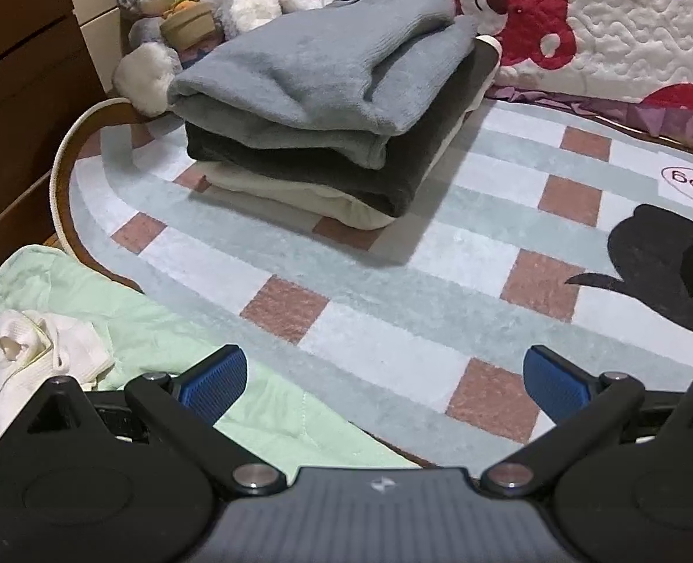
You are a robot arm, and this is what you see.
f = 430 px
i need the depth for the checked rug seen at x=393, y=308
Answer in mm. 379 mm
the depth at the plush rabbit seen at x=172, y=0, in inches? 22.9 in
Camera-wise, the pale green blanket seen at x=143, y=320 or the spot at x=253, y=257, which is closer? the pale green blanket seen at x=143, y=320
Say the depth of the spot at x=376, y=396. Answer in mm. 331 mm
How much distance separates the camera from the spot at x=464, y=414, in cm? 31.0 cm
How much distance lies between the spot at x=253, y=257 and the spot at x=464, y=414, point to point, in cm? 25.6 cm
